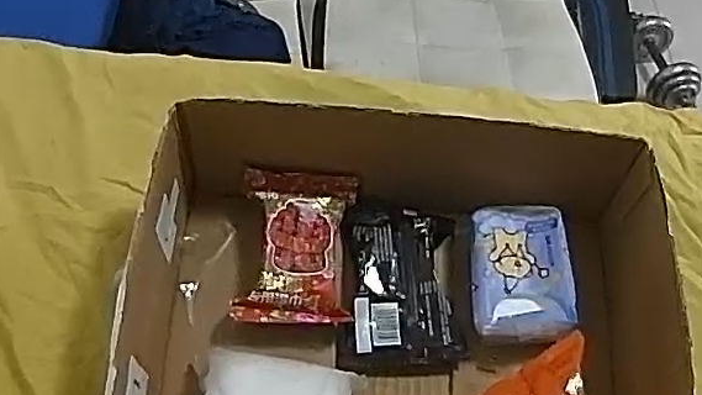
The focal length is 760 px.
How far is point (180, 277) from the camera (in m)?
0.54
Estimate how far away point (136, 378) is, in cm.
44.7
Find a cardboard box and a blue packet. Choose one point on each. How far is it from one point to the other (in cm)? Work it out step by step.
Cardboard box: pixel (198, 233), depth ≈ 56.3 cm
Blue packet: pixel (520, 256), depth ≈ 53.7 cm
Gap across the image ≈ 23.7 cm
Depth gap = 56.3 - 53.7 = 2.6 cm
Total distance = sqrt(gap across the image^2 + depth gap^2) = sqrt(23.7^2 + 2.6^2) = 23.8 cm
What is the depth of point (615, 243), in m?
0.55
